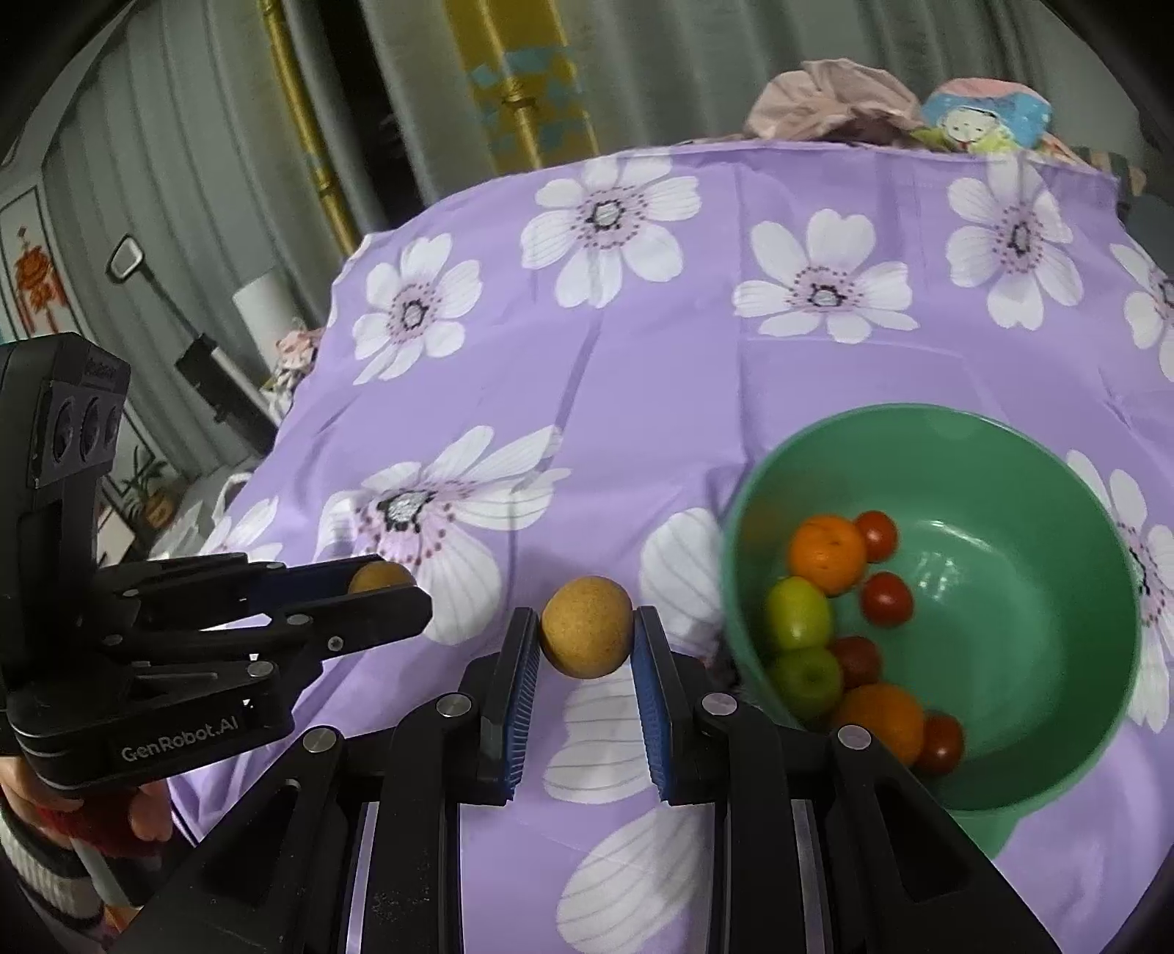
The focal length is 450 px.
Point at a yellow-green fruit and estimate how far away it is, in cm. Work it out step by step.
Pixel: (588, 614)
Endpoints: (587, 577), (587, 678)
Span in pixels = 678 - 577 = 101 px
Actual span ~ 2.6 cm
Depth = focal length * actual span / span in pixels = 450 * 2.6 / 101 = 11.6 cm
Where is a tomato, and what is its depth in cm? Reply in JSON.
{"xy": [886, 601], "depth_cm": 18.3}
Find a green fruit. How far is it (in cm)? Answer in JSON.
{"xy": [797, 607], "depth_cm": 18.4}
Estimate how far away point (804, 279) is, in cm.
47.6
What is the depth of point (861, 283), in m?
0.454
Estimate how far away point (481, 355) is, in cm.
55.8
